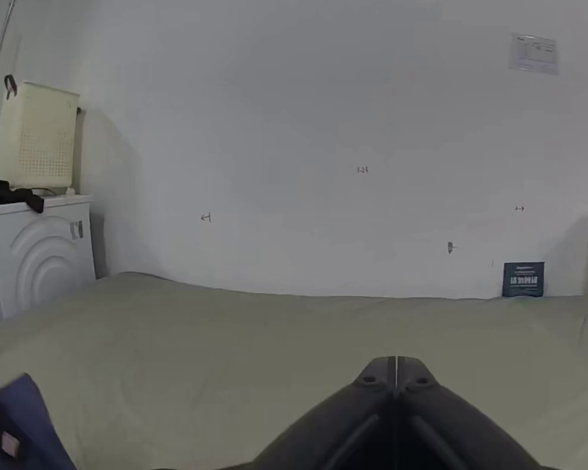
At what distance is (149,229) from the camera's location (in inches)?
59.24

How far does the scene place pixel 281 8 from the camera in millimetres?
1210

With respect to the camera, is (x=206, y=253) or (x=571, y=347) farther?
(x=206, y=253)

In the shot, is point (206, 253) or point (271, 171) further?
point (206, 253)

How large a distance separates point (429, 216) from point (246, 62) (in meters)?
0.955

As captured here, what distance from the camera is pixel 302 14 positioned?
1.190 metres

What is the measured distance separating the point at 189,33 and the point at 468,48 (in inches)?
47.32

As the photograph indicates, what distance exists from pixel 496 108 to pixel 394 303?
2.688ft

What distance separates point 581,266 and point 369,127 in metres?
1.028

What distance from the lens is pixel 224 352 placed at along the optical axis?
79.9 cm

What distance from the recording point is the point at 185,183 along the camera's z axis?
1.419m

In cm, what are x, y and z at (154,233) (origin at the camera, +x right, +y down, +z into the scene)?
(-63.8, 0.0, 149.8)

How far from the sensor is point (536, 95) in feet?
3.199

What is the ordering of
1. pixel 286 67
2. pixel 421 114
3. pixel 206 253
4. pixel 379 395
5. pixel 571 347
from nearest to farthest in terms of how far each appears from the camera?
pixel 379 395
pixel 571 347
pixel 421 114
pixel 286 67
pixel 206 253

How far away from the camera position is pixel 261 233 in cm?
134.6

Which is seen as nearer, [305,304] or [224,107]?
[305,304]

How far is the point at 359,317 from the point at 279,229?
0.486 m

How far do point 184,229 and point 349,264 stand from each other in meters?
0.717

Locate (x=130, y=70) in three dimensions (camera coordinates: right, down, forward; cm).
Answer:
(-85.2, -75.3, 145.4)

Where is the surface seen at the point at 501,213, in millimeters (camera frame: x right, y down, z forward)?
(757, -76, 1079)

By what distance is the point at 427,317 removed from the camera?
0.960 metres

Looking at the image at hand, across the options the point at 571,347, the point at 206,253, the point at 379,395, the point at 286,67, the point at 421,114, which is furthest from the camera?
the point at 206,253

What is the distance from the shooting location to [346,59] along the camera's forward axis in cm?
116.7
